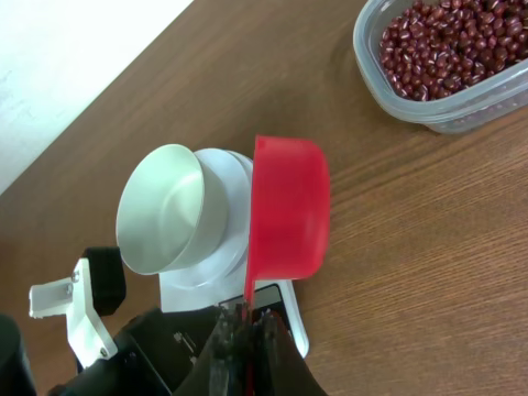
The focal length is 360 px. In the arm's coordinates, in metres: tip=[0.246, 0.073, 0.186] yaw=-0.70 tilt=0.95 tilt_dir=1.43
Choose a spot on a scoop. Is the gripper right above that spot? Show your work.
Scoop: at (289, 201)
Going straight down, the gripper lands at: (428, 324)
Error right in the picture ≈ 0.013 m (measured in the arm's xy plane; from this camera angle, the point appears left of the landing spot)
Error up in the picture ≈ 0.033 m
Picture right, in the arm's axes = (cos(yaw), sin(yaw)) = (cos(-0.70), sin(-0.70)) = (0.765, -0.644)
Picture up, in the arm's axes = (-sin(yaw), cos(yaw)) = (0.644, 0.765)
Move = error right * picture right + error up * picture up = 0.013 * (0.765, -0.644) + 0.033 * (0.644, 0.765) = (0.031, 0.017) m
New position = tip + move = (0.246, 0.073) + (0.031, 0.017) = (0.277, 0.090) m
Length of the move = sqrt(0.031^2 + 0.017^2) = 0.035 m
Lined up (within 0.02 m)? 0.035 >= 0.02, so no
